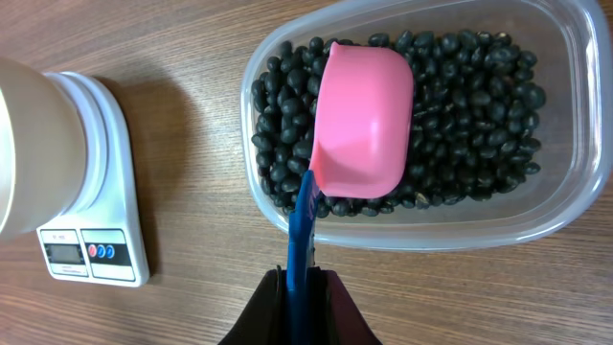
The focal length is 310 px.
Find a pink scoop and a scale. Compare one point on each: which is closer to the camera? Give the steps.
Pink scoop: at (365, 101), depth ~ 12.7 cm
Scale: at (92, 245), depth ~ 31.7 cm
Depths: 12.7 < 31.7
Closer to the camera: pink scoop
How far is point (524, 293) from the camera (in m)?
0.191
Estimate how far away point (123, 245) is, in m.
0.298
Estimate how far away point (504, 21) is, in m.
0.142
